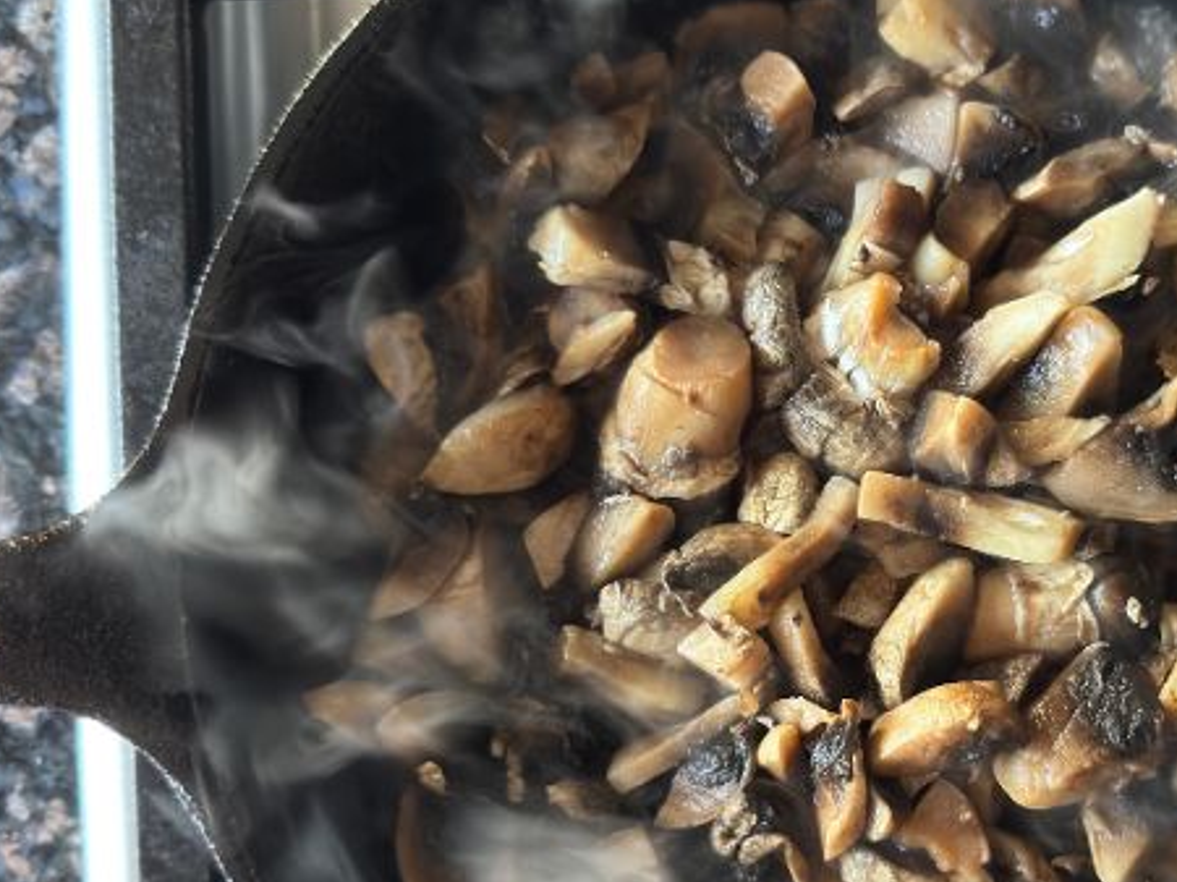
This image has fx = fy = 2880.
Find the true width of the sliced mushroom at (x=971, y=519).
1.1 cm
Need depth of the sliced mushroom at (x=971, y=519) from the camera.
54.4 cm
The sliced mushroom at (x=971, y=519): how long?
4.2 cm
